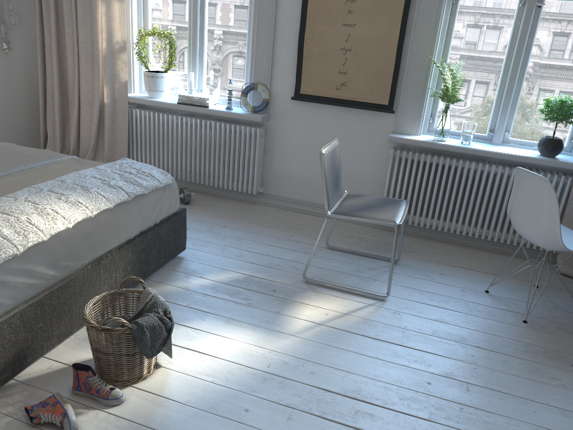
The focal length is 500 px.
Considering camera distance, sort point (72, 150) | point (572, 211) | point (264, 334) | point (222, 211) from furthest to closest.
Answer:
point (72, 150) > point (222, 211) > point (572, 211) > point (264, 334)

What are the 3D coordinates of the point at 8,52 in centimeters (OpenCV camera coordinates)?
(-234, -145, 418)

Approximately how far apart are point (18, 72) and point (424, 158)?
11.5 feet

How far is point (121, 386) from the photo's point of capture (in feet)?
6.61

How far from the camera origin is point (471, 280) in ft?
10.5

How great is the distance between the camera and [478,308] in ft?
9.36

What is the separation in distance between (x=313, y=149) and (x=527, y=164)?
5.08 ft

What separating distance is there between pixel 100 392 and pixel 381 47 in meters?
2.81

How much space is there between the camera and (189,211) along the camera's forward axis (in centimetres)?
386

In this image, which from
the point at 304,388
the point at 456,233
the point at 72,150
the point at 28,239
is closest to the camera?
the point at 28,239

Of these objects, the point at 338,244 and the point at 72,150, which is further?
the point at 72,150

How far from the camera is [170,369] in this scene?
7.00 ft

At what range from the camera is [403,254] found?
3.47m

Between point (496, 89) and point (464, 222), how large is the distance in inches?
37.7

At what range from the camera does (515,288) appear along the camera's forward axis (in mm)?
3142

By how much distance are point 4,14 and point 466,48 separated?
3.65 metres

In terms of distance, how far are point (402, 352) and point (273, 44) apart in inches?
97.5

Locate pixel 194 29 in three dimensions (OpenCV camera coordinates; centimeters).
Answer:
(-74, -156, 398)

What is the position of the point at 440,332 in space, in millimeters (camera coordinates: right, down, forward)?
(801, 564, 2589)

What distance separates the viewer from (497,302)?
9.67ft

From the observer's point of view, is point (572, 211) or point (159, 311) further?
point (572, 211)

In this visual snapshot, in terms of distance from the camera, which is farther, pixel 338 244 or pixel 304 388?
pixel 338 244

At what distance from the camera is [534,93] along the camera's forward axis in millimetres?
3402
